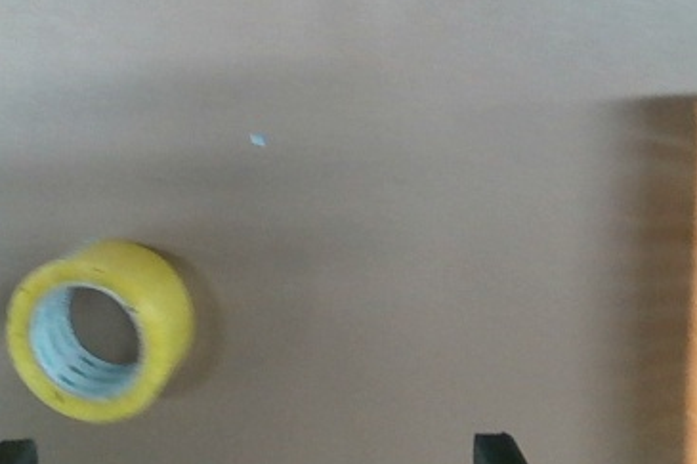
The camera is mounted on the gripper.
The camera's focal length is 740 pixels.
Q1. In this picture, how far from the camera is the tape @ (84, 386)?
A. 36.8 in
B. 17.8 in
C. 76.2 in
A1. B

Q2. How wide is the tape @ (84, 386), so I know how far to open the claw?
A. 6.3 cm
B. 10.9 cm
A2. B

